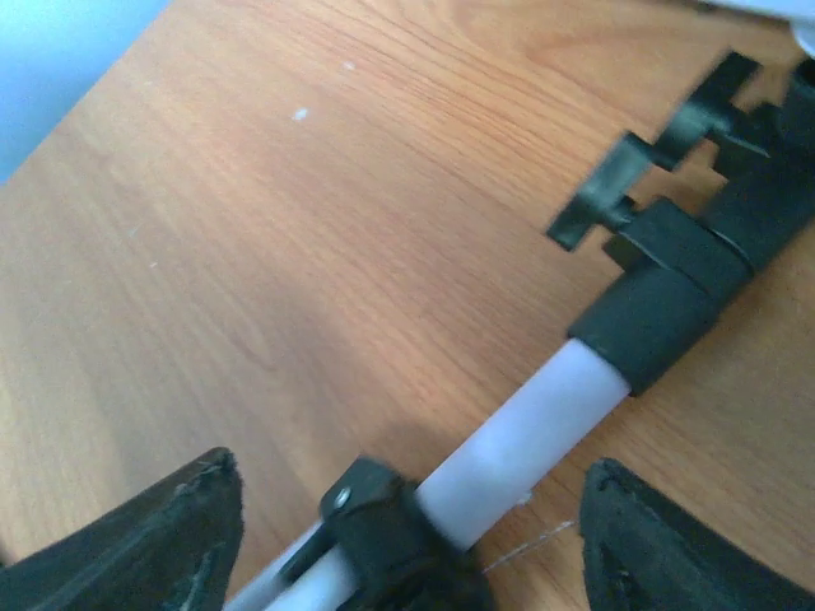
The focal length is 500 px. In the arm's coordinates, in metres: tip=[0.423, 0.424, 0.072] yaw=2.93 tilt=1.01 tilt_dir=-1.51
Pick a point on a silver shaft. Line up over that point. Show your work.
Silver shaft: pixel (535, 434)
Where the gripper would land: (468, 490)
Error right in the image ≈ 0.017 m
Error up in the image ≈ 0.013 m
Image right, in the arm's axes = (cos(yaw), sin(yaw)) = (cos(2.93), sin(2.93)) = (-0.978, 0.210)
Image up, in the arm's axes = (-sin(yaw), cos(yaw)) = (-0.210, -0.978)
Move = error right * image right + error up * image up = 0.017 * (-0.978, 0.210) + 0.013 * (-0.210, -0.978) = (-0.019, -0.009) m
Goal = tip + move = (0.423, 0.424) + (-0.019, -0.009) = (0.404, 0.415) m
Distance to move = sqrt((-0.019)^2 + (-0.009)^2) = 0.021 m
Lined up before the move (within 0.02 m)? 0.021 >= 0.02, so no
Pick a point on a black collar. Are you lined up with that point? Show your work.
Black collar: pixel (662, 307)
Where the gripper would land: (468, 490)
Error right in the image ≈ 0.052 m
Error up in the image ≈ 0.040 m
Image right, in the arm's axes = (cos(yaw), sin(yaw)) = (cos(2.93), sin(2.93)) = (-0.978, 0.210)
Image up, in the arm's axes = (-sin(yaw), cos(yaw)) = (-0.210, -0.978)
Move = error right * image right + error up * image up = 0.052 * (-0.978, 0.210) + 0.040 * (-0.210, -0.978) = (-0.059, -0.028) m
Goal = tip + move = (0.423, 0.424) + (-0.059, -0.028) = (0.364, 0.396) m
Distance to move = sqrt((-0.059)^2 + (-0.028)^2) = 0.065 m
Lined up (within 0.02 m)? 0.065 >= 0.02, so no
